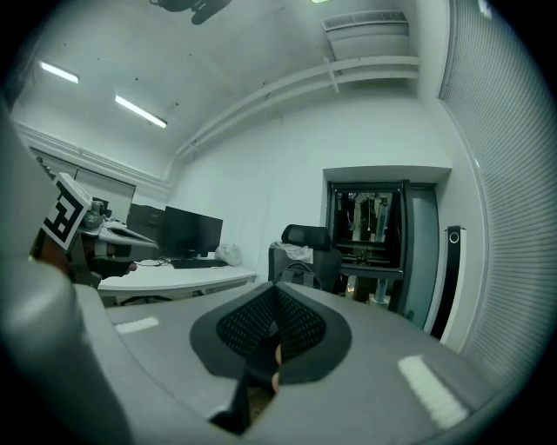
Query: Is it the surface at column 208, row 203 or the surface at column 291, row 131 that's closer to the camera?
Result: The surface at column 291, row 131
Query: In this picture, how far from the camera is the dark doorway? Answer in feet. Round it. Spell it out. Write not visible for anything that's not in the picture.
Result: Five feet
Query: Is the surface at column 383, row 195 nearer the camera than the surface at column 272, row 245, or is it the reverse?
Result: The surface at column 272, row 245
